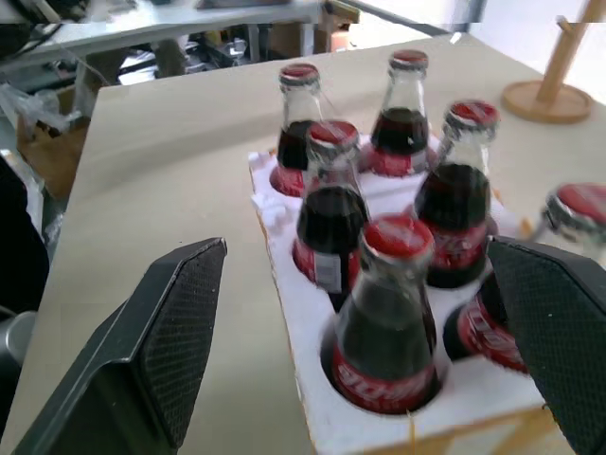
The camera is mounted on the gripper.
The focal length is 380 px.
(1) Where in the image can you see any bottles?
Solution: (379, 246)
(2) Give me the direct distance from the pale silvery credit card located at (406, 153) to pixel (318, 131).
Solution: I can't see the pale silvery credit card here.
